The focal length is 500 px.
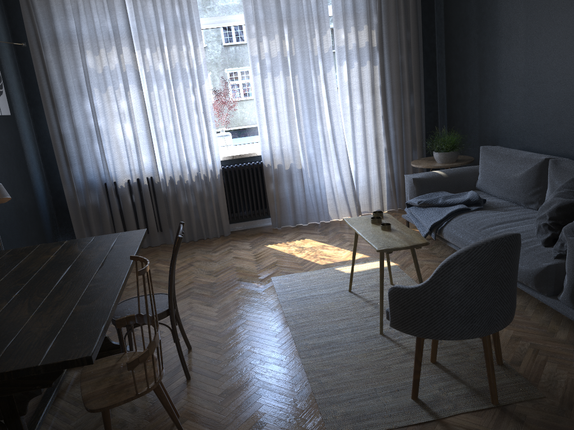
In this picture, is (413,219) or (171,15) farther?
(171,15)

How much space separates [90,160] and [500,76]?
13.0 feet

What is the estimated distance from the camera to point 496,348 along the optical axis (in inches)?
98.0

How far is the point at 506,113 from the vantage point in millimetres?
4348

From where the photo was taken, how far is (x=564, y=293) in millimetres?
2553

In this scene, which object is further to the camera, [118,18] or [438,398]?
[118,18]

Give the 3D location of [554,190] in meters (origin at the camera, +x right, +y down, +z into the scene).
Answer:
(1.76, -0.22, 3.27)

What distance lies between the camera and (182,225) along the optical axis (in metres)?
2.71

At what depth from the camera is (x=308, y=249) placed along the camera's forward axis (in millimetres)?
4626

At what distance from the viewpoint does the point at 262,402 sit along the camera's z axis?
2.45 m

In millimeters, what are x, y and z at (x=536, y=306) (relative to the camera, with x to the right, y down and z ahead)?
(1540, 517, 3072)

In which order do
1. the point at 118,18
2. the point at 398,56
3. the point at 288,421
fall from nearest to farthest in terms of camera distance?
the point at 288,421, the point at 118,18, the point at 398,56

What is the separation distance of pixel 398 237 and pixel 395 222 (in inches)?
12.7

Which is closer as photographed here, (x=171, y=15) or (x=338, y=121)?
(x=171, y=15)

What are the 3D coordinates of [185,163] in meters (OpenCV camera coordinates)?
(-1.04, -0.61, 5.10)

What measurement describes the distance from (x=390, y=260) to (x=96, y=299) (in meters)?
2.62

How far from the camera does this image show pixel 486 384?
2375mm

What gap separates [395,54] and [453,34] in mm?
597

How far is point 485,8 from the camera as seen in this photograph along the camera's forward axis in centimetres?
442

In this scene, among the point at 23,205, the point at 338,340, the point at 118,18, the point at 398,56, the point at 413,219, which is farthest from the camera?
the point at 398,56

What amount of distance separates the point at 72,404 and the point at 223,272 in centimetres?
185

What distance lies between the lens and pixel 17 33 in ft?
15.6

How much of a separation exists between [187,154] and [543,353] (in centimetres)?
369
